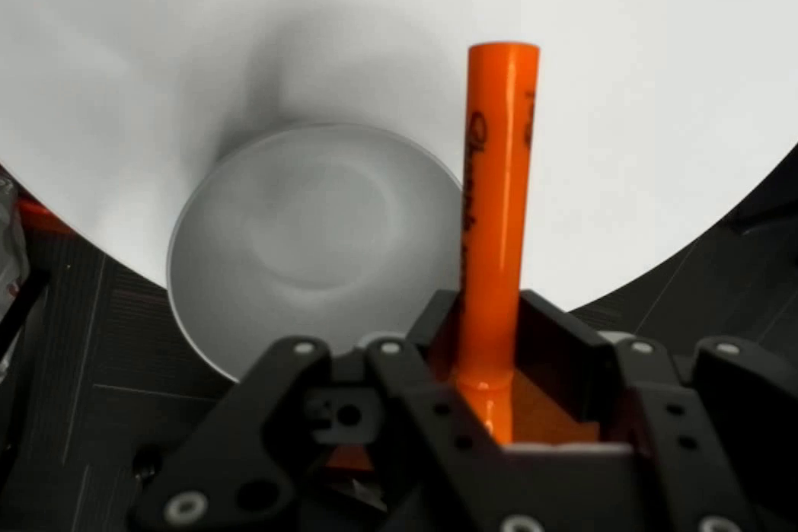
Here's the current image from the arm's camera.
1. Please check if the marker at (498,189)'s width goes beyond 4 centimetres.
Nope.
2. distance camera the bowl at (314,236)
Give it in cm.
36.6 centimetres.
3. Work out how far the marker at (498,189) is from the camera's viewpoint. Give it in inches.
5.6 inches.
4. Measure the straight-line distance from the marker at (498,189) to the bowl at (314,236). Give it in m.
0.235 metres.
